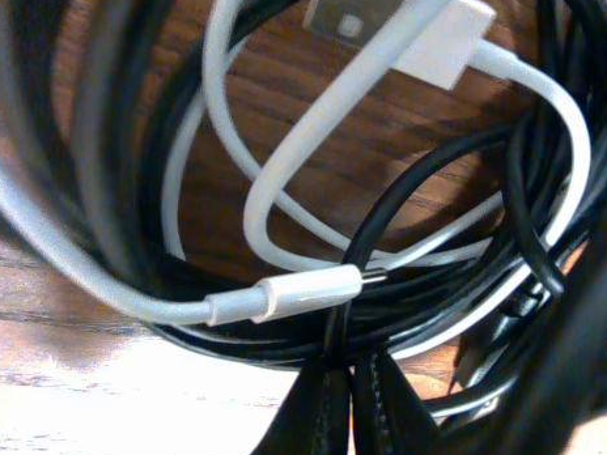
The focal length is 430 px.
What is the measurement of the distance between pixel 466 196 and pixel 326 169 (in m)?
0.04

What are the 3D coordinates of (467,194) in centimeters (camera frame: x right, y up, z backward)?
(4.0, 0.8, -10.1)

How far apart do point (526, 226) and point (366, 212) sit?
3.6cm

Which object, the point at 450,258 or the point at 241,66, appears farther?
the point at 450,258

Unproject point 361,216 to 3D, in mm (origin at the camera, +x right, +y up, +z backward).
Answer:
(13, 3, -96)

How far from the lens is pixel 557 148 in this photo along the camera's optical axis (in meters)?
0.09

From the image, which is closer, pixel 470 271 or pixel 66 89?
pixel 66 89

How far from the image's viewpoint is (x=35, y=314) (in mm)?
84

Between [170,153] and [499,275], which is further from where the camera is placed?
[499,275]

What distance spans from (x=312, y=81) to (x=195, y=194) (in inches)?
1.25

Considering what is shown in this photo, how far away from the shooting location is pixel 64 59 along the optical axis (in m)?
0.07

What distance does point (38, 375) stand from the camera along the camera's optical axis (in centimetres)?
8.8

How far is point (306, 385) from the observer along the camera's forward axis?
74mm

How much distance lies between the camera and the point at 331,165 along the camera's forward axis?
0.09 metres

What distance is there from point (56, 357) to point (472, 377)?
0.328 feet

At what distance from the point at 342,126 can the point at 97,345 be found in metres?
0.07

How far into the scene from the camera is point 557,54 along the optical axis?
90mm

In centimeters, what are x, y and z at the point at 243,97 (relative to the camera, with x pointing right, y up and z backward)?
(-1.1, 2.5, -8.1)

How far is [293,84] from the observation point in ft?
0.27

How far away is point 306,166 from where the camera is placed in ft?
0.29
